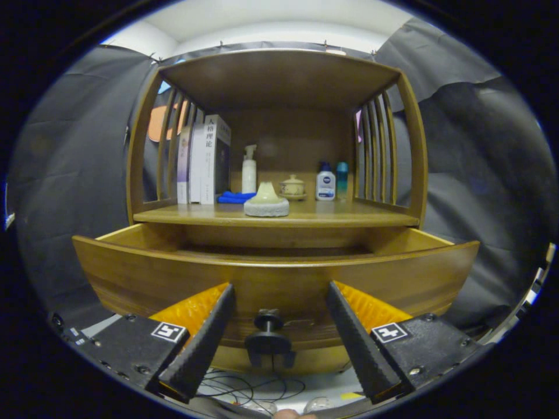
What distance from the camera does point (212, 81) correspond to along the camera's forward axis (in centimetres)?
34.8

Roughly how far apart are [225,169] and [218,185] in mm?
93

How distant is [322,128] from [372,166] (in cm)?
24.8

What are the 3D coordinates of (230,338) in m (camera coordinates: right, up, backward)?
(-0.055, -0.162, -0.151)

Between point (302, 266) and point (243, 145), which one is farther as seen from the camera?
point (243, 145)

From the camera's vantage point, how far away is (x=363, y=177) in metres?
0.552

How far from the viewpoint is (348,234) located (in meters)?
0.457

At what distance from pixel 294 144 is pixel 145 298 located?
0.612 m

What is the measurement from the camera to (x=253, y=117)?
1.883ft

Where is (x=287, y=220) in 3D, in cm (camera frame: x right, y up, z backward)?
(1.2, -1.9, -27.2)

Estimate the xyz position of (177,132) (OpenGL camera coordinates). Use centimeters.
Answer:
(-26.9, 23.0, -39.8)

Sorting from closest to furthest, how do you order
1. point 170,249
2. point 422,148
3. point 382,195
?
point 422,148
point 170,249
point 382,195

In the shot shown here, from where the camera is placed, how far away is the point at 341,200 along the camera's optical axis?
0.584 metres

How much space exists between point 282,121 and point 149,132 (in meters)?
0.949

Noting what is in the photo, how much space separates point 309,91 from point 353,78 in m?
0.144

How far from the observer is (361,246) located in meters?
0.459

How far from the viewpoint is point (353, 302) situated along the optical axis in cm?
10.8

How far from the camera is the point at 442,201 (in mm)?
637

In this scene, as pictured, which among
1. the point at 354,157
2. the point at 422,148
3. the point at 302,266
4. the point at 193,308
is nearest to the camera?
the point at 193,308

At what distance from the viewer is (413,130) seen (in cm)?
27.1

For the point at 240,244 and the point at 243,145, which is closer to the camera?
the point at 240,244

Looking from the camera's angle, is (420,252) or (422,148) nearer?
(420,252)

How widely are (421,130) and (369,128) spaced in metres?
0.242
